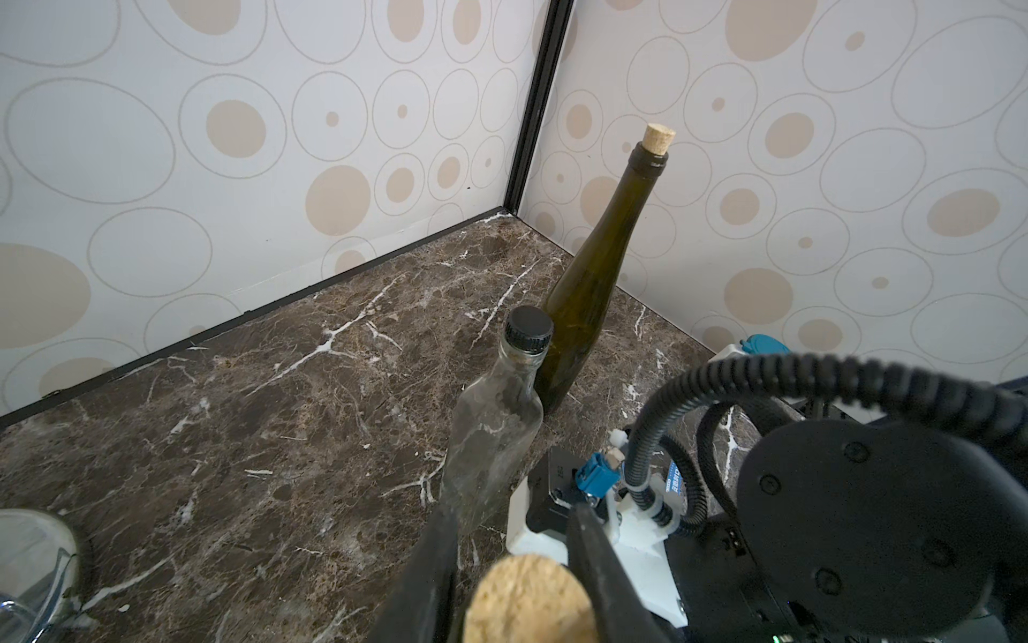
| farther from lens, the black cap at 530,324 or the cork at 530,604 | the black cap |
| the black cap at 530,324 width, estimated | 3 cm |
